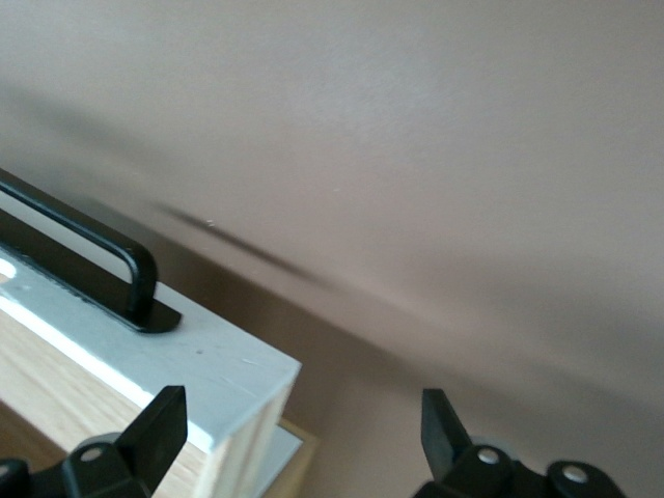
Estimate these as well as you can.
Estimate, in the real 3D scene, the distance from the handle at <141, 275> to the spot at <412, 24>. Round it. My estimate is 24 cm.
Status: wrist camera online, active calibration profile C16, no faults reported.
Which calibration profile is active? Profile C16.
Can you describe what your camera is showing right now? On the left is part of a boxy object with a light wood-grain side, a pale grey top and a black handle fixed to it. Behind it is a plain, pale surface with soft shadows across it. My two black gripper fingers show along the bottom edge.
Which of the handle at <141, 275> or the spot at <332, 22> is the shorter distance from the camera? The handle at <141, 275>.
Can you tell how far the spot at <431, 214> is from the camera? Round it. About 29 cm.
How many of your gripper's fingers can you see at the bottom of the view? I can see two gripper fingers.
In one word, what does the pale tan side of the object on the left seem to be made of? Wood
